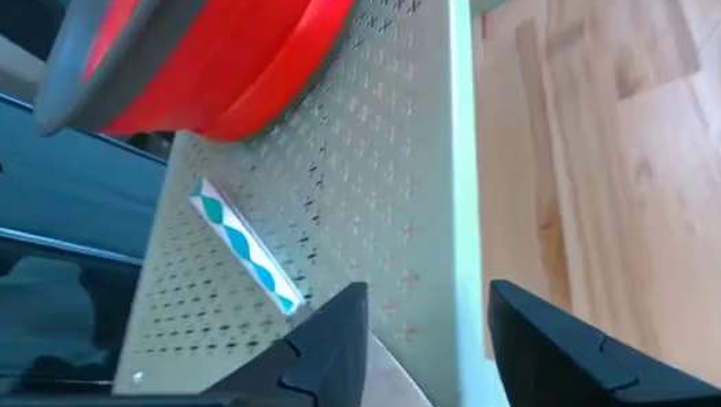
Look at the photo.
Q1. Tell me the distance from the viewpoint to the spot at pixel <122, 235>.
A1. 1856 millimeters

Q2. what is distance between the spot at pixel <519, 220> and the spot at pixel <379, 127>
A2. 154 millimeters

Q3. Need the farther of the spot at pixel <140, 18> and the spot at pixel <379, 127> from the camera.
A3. the spot at pixel <379, 127>

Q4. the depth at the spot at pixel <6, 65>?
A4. 2008 millimeters

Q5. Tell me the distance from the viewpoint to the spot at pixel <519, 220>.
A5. 284 millimeters

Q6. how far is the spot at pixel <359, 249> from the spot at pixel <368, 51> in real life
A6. 90 millimeters

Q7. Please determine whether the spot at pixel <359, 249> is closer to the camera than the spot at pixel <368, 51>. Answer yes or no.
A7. yes

